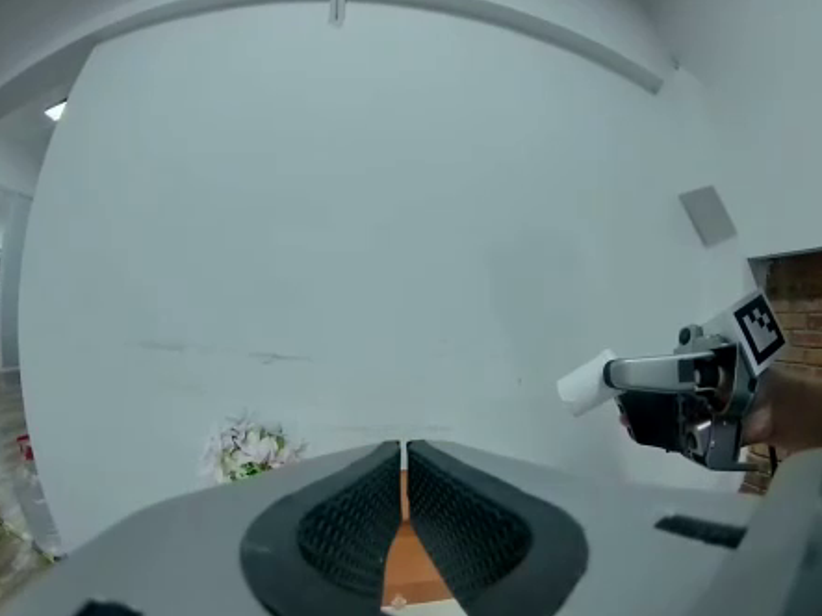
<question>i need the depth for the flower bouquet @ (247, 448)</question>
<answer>Approx. 16.9 inches.</answer>
